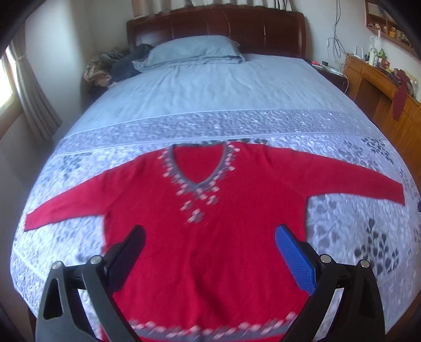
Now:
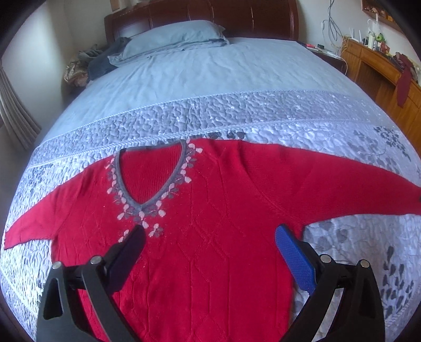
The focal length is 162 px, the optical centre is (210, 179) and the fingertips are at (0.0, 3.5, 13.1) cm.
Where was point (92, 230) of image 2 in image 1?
[152, 204]
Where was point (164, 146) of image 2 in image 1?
[209, 145]
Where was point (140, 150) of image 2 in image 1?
[190, 146]
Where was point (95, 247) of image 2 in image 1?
[157, 217]
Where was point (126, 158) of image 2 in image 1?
[178, 151]
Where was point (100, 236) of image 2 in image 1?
[162, 208]
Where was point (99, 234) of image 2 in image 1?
[160, 206]
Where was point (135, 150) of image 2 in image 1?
[185, 146]
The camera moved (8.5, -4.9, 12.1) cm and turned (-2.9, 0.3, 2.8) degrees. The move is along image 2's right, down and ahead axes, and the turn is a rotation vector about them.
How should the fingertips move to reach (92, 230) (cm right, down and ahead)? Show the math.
Same point in image 1: (152, 204)
Lens distortion: too large to triangulate
Depth by eye ≈ 22.1 cm
Right of the camera ≈ -21.0 cm
Down from the camera ≈ 9.2 cm
Offset = (right, down, depth) - fingertips = (-21.0, 9.2, 22.1) - (0.0, 3.5, 13.1) = (-21.0, 5.7, 9.0) cm
Between the fingers? no
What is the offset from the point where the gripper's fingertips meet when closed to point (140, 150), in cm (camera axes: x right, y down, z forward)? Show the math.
Same point in image 1: (190, 146)
Lens distortion: too large to triangulate
Depth by eye ≈ 31.7 cm
Right of the camera ≈ -14.9 cm
Down from the camera ≈ -6.1 cm
Offset = (right, down, depth) - fingertips = (-14.9, -6.1, 31.7) - (0.0, 3.5, 13.1) = (-14.9, -9.6, 18.6) cm
Between the fingers? no
